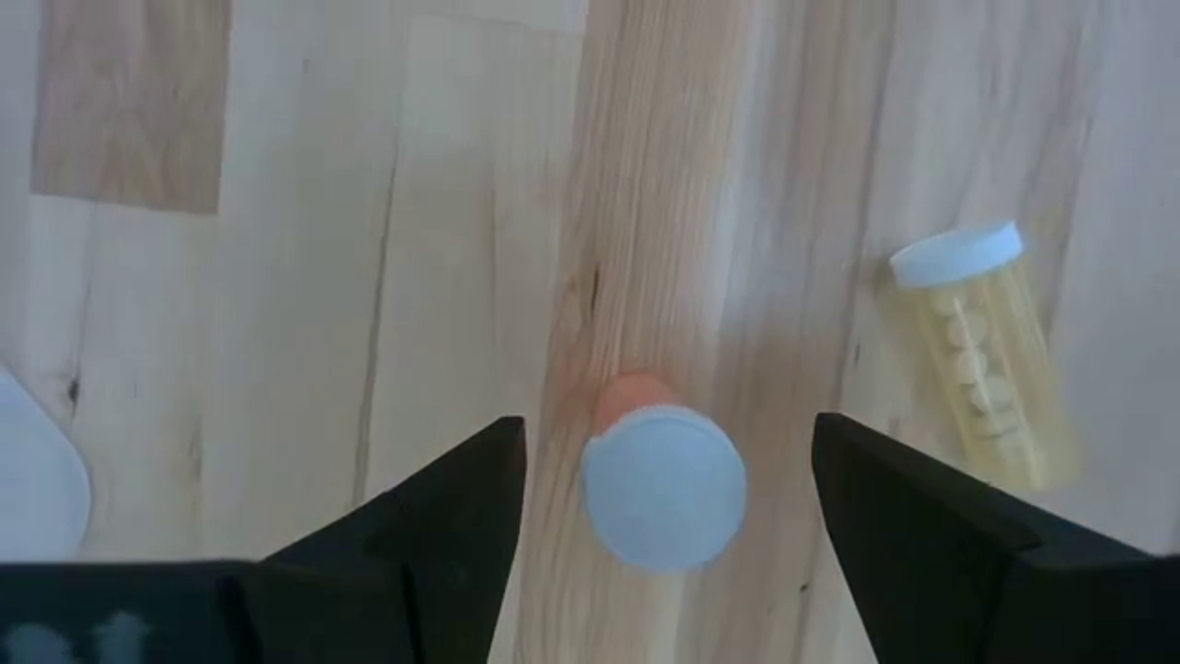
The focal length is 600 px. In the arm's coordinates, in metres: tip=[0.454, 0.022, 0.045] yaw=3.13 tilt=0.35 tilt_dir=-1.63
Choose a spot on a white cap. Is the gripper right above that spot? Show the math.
White cap: at (662, 484)
Going straight down, the gripper lands at: (658, 437)
Offset right in the image ~ -0.001 m
Offset up in the image ~ -0.005 m
Image right, in the arm's axes = (cos(yaw), sin(yaw)) = (cos(3.13), sin(3.13)) = (-1.000, 0.012)
Image up, in the arm's axes = (-sin(yaw), cos(yaw)) = (-0.012, -1.000)
Move = offset right * image right + offset up * image up = -0.001 * (-1.000, 0.012) + (-0.005) * (-0.012, -1.000) = (0.001, 0.005) m
Goal = tip + move = (0.454, 0.022) + (0.001, 0.005) = (0.455, 0.027) m
Distance to move = sqrt(0.001**2 + 0.005**2) = 0.005 m
Lined up (within 0.02 m)? 0.005 < 0.02, so yes
